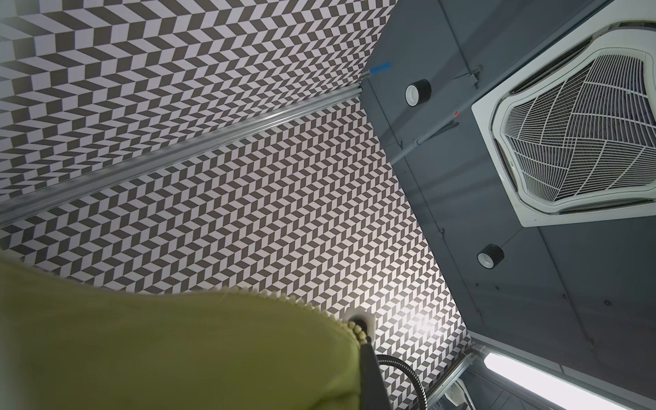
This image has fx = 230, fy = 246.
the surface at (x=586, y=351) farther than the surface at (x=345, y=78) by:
91.9 centimeters
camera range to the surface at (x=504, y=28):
149.6 centimeters
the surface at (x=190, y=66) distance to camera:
40.2 centimeters
